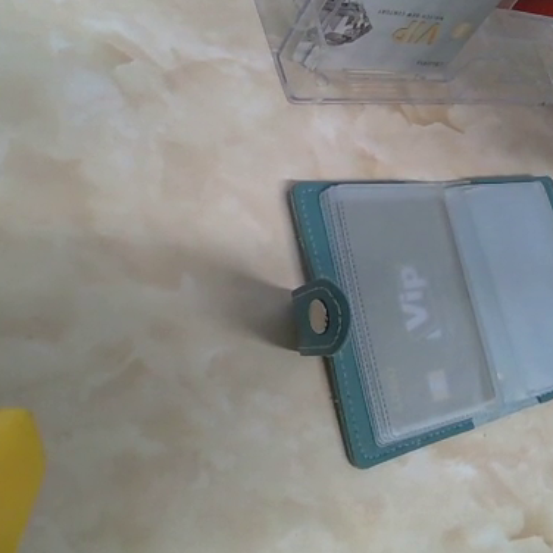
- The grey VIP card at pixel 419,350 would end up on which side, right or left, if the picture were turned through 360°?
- Right
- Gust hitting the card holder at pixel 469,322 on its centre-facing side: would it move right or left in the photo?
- Right
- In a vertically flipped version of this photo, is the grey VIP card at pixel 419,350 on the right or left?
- Right
